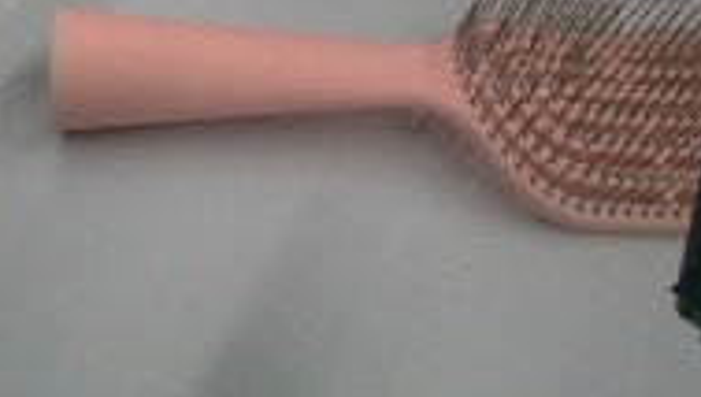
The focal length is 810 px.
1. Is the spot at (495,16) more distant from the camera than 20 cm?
Yes.
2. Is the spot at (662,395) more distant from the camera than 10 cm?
Yes.
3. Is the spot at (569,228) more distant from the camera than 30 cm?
No.
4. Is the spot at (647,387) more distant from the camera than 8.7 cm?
Yes.
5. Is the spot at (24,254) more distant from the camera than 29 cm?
No.
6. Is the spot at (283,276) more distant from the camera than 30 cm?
No.
